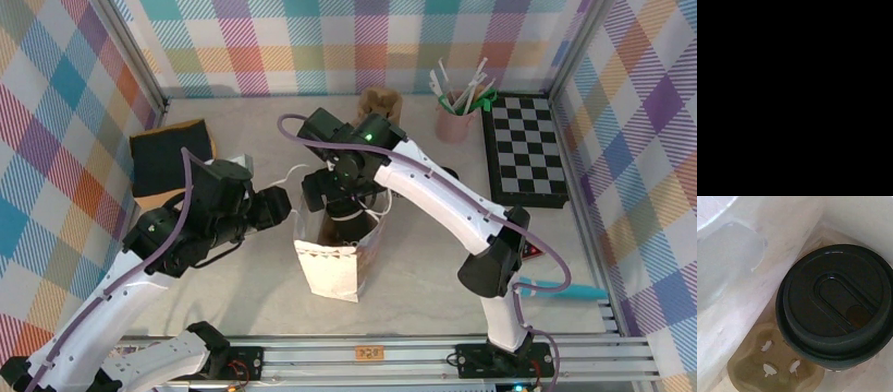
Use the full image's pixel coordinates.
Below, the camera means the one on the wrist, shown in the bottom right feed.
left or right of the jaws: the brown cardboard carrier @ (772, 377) left
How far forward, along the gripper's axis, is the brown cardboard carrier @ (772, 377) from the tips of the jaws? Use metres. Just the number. 0.16
